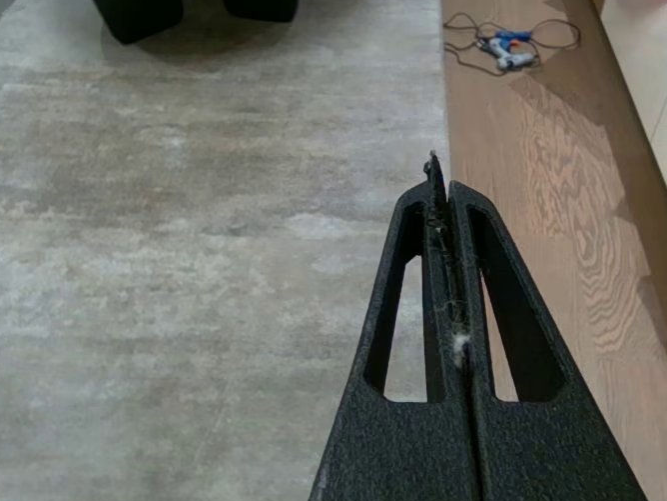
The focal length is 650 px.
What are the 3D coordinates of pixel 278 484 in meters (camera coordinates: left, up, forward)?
(0.092, -0.390, 1.103)

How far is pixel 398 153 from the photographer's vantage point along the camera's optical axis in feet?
5.32

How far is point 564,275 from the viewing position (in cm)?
134.2

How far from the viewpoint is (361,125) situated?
1698mm

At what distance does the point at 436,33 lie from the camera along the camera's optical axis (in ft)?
6.45

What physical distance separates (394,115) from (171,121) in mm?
593

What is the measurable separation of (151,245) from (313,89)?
0.66m

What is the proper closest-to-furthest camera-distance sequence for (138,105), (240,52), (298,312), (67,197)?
(298,312) < (67,197) < (138,105) < (240,52)

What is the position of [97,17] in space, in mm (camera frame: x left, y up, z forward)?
(753, 746, 2107)

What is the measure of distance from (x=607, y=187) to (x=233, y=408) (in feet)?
3.25

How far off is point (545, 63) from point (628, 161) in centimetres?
44.6

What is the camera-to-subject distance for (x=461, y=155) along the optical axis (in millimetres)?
1603

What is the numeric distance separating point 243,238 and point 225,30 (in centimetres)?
87.3

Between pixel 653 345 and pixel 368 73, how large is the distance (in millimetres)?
1075

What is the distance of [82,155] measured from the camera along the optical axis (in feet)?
5.49

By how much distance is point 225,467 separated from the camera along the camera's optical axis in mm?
1129

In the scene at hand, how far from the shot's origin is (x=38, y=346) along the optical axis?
1312 mm

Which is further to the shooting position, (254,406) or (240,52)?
(240,52)

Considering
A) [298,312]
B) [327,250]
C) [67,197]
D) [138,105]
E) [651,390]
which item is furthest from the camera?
[138,105]

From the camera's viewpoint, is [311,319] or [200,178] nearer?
[311,319]

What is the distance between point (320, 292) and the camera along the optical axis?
1.36 m

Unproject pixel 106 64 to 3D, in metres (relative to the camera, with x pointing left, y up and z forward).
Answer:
(0.664, 0.546, 1.936)

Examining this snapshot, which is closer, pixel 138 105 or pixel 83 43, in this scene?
pixel 138 105
